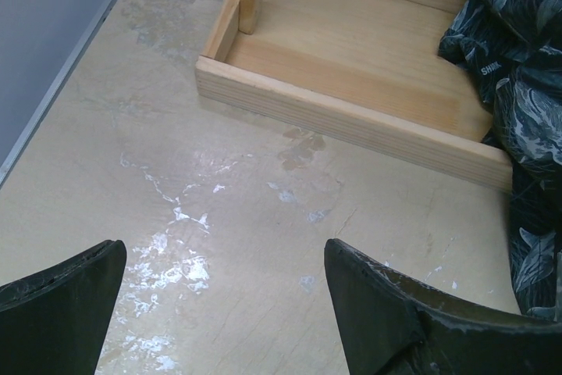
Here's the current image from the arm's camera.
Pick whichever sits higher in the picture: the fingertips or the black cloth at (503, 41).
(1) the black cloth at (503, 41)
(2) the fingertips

1

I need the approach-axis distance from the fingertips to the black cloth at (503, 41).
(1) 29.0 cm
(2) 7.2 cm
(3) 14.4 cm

1

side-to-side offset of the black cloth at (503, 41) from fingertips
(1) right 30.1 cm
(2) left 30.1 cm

1

